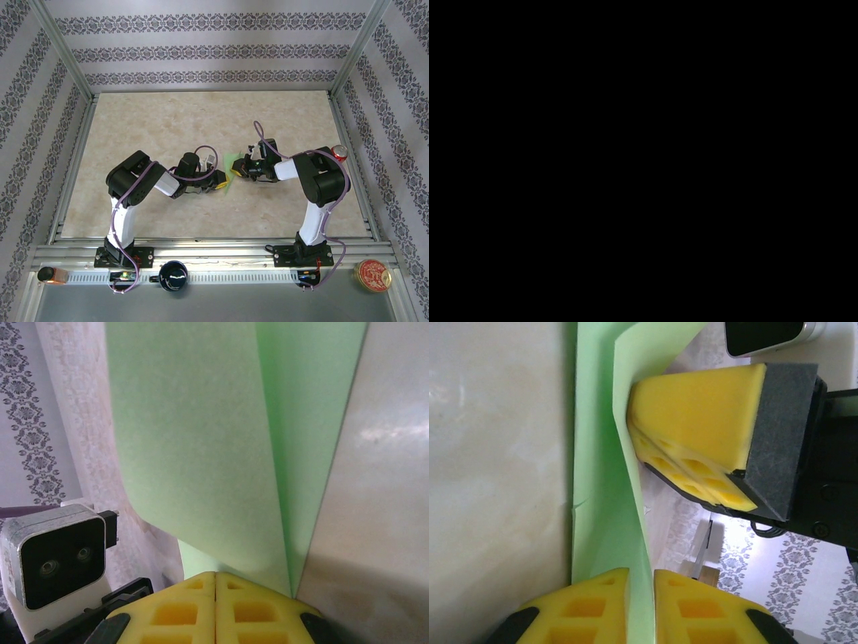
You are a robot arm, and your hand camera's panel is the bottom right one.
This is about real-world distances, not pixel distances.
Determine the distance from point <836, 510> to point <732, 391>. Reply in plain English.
It's about 7 centimetres.
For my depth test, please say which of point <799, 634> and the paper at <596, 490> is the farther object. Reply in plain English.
Point <799, 634> is the more distant one.
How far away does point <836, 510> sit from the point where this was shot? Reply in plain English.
10 centimetres.
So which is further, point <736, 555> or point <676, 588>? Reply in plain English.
point <736, 555>
